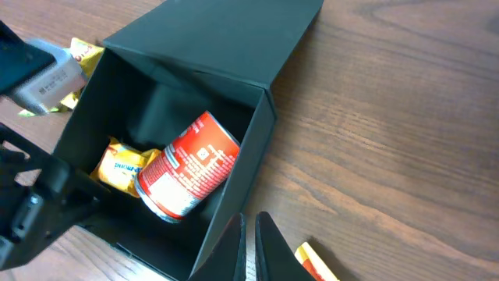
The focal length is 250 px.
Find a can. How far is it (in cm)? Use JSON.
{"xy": [182, 176], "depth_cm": 23.6}
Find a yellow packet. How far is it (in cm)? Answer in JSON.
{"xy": [123, 161], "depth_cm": 29.9}
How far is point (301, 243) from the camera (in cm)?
26.4
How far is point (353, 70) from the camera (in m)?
0.297
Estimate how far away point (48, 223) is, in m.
0.162
